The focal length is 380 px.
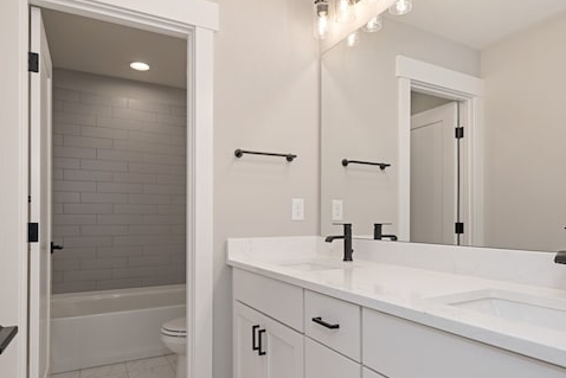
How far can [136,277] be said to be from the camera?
365 centimetres

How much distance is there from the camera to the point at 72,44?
2932 mm

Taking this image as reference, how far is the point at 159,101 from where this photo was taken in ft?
12.7

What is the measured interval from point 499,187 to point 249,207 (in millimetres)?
1171

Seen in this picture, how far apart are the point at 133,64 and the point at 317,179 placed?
2.12 meters

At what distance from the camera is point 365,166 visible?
203cm

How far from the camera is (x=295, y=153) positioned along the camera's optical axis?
218 cm

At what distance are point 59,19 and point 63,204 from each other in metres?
1.60

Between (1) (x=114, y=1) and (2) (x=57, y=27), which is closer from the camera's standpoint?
(1) (x=114, y=1)

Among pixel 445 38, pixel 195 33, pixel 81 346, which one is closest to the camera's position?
pixel 445 38

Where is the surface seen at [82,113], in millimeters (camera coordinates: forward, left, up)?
(3518, 1859, 695)

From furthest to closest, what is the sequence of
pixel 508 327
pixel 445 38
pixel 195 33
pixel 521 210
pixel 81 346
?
pixel 81 346
pixel 195 33
pixel 445 38
pixel 521 210
pixel 508 327

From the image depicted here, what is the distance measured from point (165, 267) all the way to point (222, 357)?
6.88 feet

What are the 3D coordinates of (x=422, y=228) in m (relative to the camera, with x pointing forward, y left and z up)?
(1.67, -0.62, -0.18)

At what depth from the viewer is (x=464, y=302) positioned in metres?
1.10

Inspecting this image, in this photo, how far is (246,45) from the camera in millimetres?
2063

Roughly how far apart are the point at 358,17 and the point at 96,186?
276cm

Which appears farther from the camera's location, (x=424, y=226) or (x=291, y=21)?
(x=291, y=21)

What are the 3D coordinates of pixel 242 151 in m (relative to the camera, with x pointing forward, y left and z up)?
(1.99, 0.21, 0.20)

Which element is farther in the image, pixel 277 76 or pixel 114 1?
pixel 277 76

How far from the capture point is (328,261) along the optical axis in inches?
77.0

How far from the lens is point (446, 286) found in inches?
47.4

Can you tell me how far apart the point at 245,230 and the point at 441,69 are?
1.19 metres
